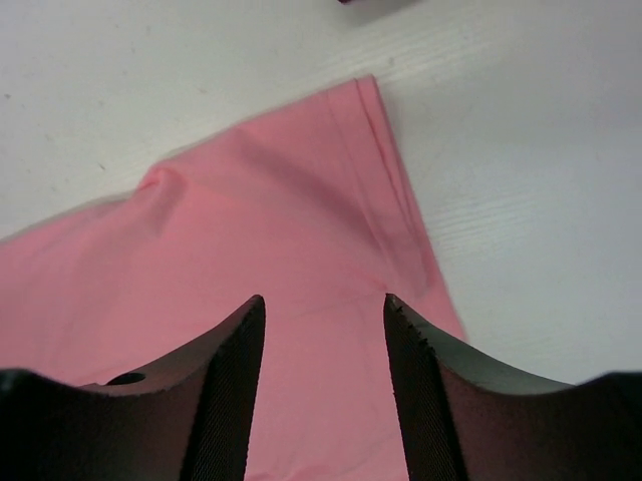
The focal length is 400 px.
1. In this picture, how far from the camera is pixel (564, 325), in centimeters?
25.4
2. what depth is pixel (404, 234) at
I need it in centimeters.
24.9
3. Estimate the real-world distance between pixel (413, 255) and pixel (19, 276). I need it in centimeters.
29.5
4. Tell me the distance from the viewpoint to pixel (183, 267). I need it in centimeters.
27.8
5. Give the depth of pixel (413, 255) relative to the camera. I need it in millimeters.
252
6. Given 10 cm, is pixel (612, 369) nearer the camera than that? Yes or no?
no
